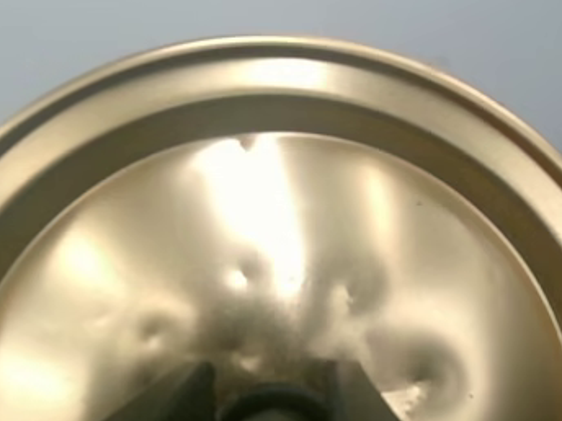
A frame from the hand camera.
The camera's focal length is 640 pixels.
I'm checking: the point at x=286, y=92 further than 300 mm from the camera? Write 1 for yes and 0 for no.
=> 0
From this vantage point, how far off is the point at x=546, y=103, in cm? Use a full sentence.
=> The camera is separated from the point at x=546, y=103 by 49.9 cm.
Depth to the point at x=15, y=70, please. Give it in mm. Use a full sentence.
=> The range from the camera to the point at x=15, y=70 is 397 mm.
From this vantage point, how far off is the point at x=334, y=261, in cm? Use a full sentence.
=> The estimated depth of the point at x=334, y=261 from the camera is 14.4 cm.
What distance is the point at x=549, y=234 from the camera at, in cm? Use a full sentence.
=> Relative to the camera, the point at x=549, y=234 sits at a depth of 13.4 cm.
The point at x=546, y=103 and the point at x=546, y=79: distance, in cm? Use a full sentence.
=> The real-world distance between the point at x=546, y=103 and the point at x=546, y=79 is approximately 1.9 cm.
